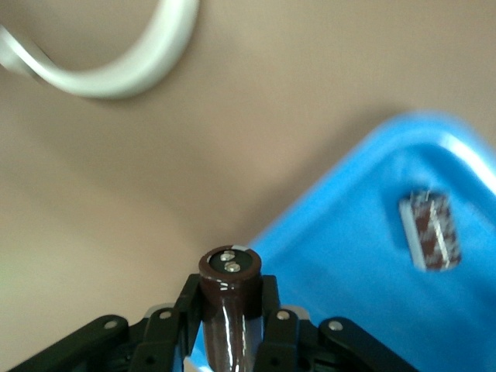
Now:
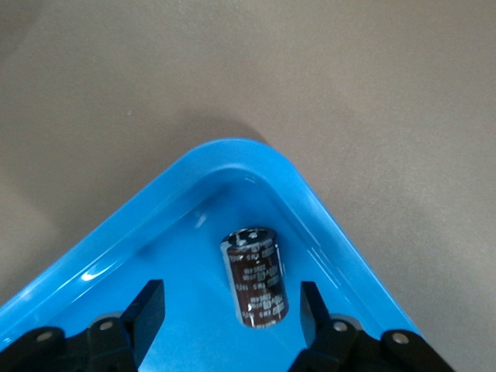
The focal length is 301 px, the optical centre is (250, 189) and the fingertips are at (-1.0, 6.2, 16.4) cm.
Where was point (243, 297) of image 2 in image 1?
[427, 247]
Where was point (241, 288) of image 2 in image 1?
[425, 240]
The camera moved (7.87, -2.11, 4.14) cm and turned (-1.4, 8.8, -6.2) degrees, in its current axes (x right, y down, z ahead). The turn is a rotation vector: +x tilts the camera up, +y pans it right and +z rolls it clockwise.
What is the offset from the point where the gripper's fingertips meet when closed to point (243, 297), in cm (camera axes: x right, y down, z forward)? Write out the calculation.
Same point in image 1: (427, 247)
Lens distortion: small
Corrected for the turn = (427, 247) rotated by (1.4, -8.8, 6.2) degrees = (363, 251)
Disparity in x = 363 - 243 = 120 px
Pixels from centre = 363 - 250 = 113 px
Depth = (focal length * move right - pixels from centre * move ahead) / disparity = (301 * 7.87 - 113 * 4.14) / 120 = (2368.87 - 467.82) / 120 = 1901.05 / 120 = 15.8 cm
Right of the camera = (x - centre x) * depth / focal length = (243 - 250) * 15.8 / 301 = -0.4 cm
Down from the camera = (y - centre y) * depth / focal length = (297 - 189) * 15.8 / 301 = 5.7 cm
From the fingertips = (right, down, depth) - fingertips = (-0.4, 5.7, 15.8) - (-1.0, 6.2, 16.4) = (0.6, -0.5, -0.6) cm
Would the fingertips close on that exact spot? yes
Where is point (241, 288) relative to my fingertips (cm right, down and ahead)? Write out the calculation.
Same point in image 1: (425, 240)
Lens distortion: small
Corrected for the turn = (425, 240) rotated by (1.4, -8.8, 6.2) degrees = (362, 244)
Disparity in x = 362 - 241 = 121 px
Pixels from centre = 362 - 250 = 112 px
Depth = (focal length * move right - pixels from centre * move ahead) / disparity = (301 * 7.87 - 112 * 4.14) / 121 = (2368.87 - 463.68) / 121 = 1905.19 / 121 = 15.7 cm
Right of the camera = (x - centre x) * depth / focal length = (241 - 250) * 15.7 / 301 = -0.5 cm
Down from the camera = (y - centre y) * depth / focal length = (288 - 189) * 15.7 / 301 = 5.2 cm
From the fingertips = (right, down, depth) - fingertips = (-0.5, 5.2, 15.7) - (-1.0, 6.2, 16.4) = (0.5, -1.0, -0.7) cm
Would the fingertips close on that exact spot? maybe
